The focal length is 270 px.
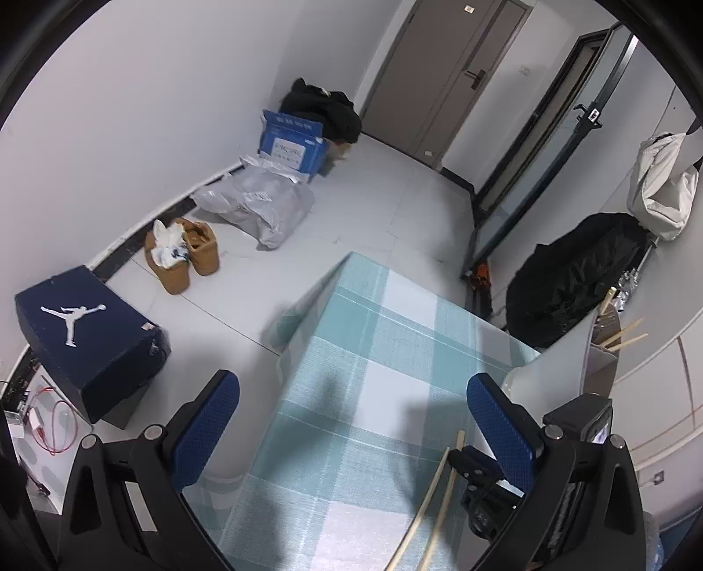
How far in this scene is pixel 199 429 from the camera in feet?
0.228

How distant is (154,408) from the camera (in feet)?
1.521

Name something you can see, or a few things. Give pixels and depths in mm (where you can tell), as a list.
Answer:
- dark blue shoebox (88,338)
- blue carton (292,145): 1058 mm
- chopsticks (427,497): 194 mm

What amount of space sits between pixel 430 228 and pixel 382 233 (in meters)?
0.377

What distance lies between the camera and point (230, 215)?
2.670 ft

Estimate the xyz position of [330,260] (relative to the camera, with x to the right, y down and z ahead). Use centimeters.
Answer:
(-7.2, -14.0, 96.1)

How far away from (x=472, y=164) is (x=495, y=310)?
171.2 cm

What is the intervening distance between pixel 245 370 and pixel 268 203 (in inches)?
20.53

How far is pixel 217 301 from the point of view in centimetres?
69.4

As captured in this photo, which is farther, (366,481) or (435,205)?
(435,205)

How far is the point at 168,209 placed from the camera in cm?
71.7

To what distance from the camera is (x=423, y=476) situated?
0.207 metres

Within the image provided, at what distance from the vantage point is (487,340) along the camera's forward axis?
0.350 m

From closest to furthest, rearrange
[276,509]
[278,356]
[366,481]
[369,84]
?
1. [276,509]
2. [366,481]
3. [278,356]
4. [369,84]

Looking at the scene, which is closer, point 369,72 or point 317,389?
point 317,389

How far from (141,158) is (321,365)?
75.8cm

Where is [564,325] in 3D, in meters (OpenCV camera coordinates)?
(0.502, 0.061, 0.488)

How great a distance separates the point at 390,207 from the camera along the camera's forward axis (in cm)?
138.8
